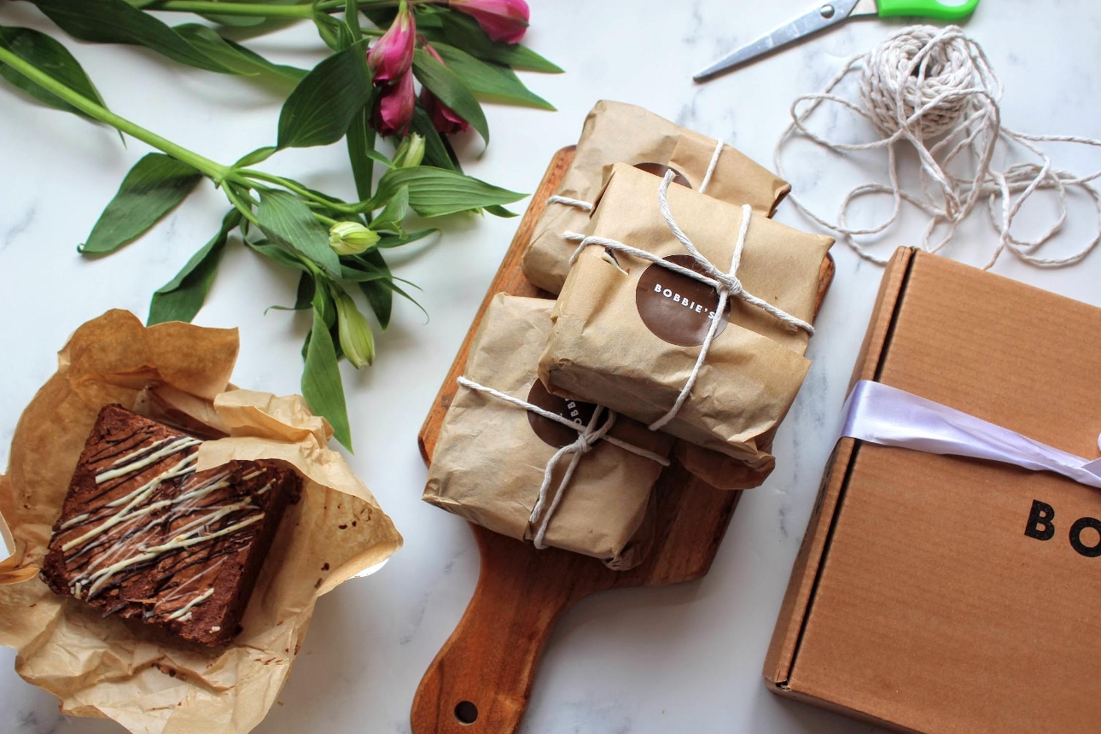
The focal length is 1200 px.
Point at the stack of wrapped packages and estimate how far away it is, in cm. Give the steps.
Position in the image: (632, 342)
Edges: (516, 537), (741, 154)
Apparent size = √((741 − 516)² + (537 − 154)²) = 444 px
Actual size ≈ 15.0 cm
Distance = focal length × actual size / apparent size = 1200 × 15.0 / 444 = 40.5 cm
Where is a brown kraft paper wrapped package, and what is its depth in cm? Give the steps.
Position in the image: (669, 318)
Edges: (585, 232), (790, 399)
Apparent size = √((790 − 585)² + (399 − 232)²) = 264 px
Actual size ≈ 8.6 cm
Distance = focal length × actual size / apparent size = 1200 × 8.6 / 264 = 39.1 cm
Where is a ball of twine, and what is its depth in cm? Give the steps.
Position in the image: (918, 82)
Edges: (860, 90), (978, 74)
Apparent size = √((978 − 860)² + (90 − 74)²) = 119 px
Actual size ≈ 4.6 cm
Distance = focal length × actual size / apparent size = 1200 × 4.6 / 119 = 46.4 cm
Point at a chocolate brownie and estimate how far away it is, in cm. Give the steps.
Position in the image: (166, 528)
Edges: (66, 500), (265, 555)
Apparent size = √((265 − 66)² + (555 − 500)²) = 206 px
Actual size ≈ 7.5 cm
Distance = focal length × actual size / apparent size = 1200 × 7.5 / 206 = 43.7 cm
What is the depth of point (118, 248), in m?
0.483
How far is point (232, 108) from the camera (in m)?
0.491
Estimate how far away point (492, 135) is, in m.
0.493
